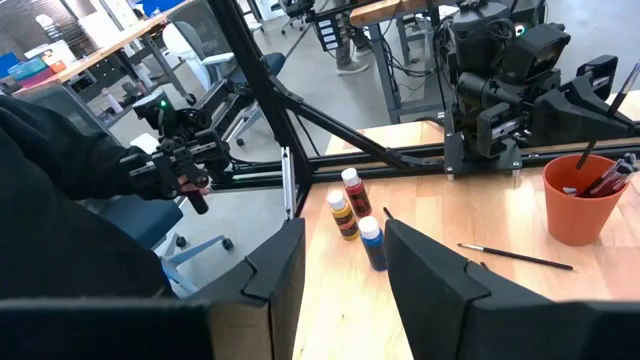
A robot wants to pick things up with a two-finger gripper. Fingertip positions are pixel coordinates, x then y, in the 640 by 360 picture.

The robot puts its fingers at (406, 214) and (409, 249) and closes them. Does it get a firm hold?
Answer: No

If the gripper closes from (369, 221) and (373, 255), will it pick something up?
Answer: Yes

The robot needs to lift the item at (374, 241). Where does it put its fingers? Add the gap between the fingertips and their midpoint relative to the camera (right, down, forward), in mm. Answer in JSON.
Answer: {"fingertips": [[355, 244], [388, 231]], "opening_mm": 52, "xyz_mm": [80, 90, 484]}

